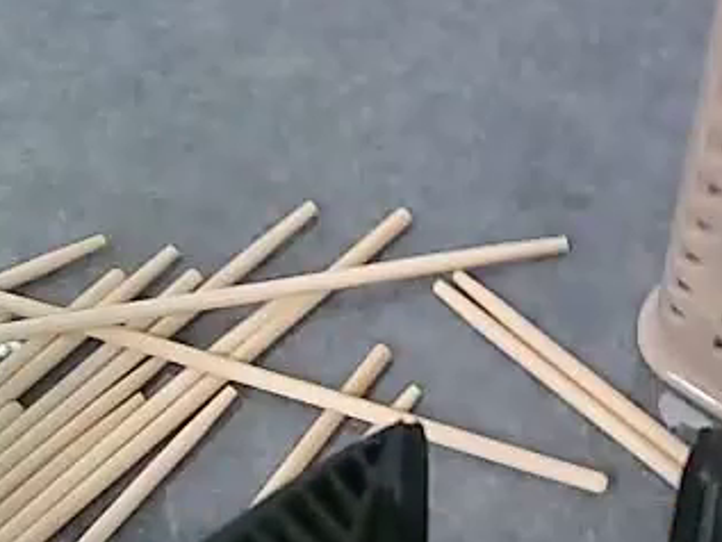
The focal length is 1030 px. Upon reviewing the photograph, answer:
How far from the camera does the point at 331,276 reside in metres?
0.32

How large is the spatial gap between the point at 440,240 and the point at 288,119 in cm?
7.0

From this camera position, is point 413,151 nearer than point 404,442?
No

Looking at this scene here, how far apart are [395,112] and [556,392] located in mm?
112

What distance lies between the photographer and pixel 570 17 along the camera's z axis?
35.3cm

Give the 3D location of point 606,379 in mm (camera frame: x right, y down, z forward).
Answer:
(70, 31, 291)

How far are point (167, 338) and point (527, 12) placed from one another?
0.537 ft

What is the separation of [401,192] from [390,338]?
0.05 m

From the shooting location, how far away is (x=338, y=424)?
0.30 metres

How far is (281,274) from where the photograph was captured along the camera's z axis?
0.32 m

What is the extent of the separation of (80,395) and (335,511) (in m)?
0.21

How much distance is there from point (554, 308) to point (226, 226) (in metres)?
0.11

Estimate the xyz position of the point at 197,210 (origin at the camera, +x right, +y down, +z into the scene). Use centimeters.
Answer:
(-5.2, -1.9, 34.0)

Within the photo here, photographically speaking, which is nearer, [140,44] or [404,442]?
[404,442]

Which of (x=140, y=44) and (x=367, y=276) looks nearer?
(x=367, y=276)

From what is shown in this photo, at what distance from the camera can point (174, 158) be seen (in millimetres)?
350

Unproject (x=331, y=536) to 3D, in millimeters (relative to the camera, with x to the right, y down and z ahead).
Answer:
(-3, 28, 110)

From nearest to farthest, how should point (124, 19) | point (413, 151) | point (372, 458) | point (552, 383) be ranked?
point (372, 458) → point (552, 383) → point (413, 151) → point (124, 19)

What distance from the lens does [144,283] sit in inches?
12.92

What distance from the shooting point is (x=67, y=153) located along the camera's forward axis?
35.8 centimetres

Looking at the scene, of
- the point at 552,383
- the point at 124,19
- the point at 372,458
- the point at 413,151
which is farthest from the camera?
the point at 124,19

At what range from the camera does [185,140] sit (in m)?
0.35

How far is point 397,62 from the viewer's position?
0.35 metres
